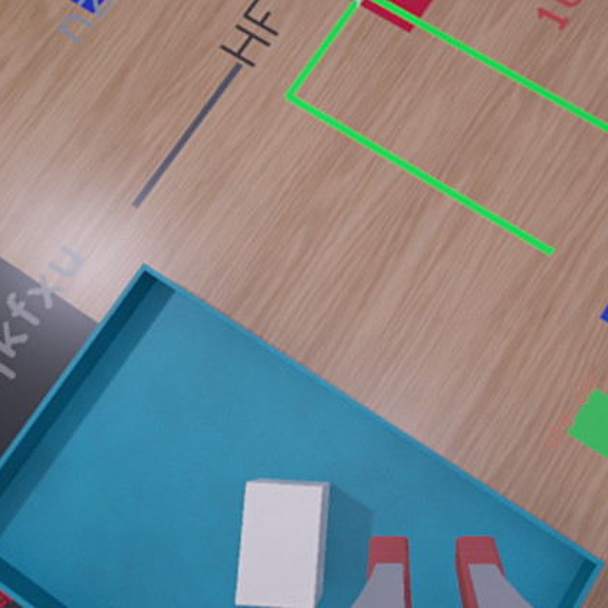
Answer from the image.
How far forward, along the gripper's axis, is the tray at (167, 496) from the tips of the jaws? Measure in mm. Roughly 101 mm
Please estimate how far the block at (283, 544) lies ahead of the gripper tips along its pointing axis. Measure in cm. Roughly 7.1 cm
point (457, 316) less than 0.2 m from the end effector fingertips Yes
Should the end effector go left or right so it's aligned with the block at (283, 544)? Left
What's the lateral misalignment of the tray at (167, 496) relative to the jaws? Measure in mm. Left by 105 mm
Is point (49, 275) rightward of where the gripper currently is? No
